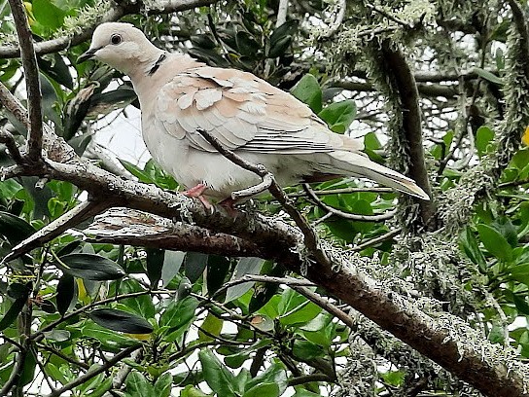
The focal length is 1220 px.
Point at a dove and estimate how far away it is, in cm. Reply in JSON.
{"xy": [229, 122], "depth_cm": 93.9}
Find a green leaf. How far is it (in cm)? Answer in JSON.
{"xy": [91, 267], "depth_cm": 92.6}
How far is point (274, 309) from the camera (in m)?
1.043
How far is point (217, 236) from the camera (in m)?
0.852
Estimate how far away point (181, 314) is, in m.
0.958
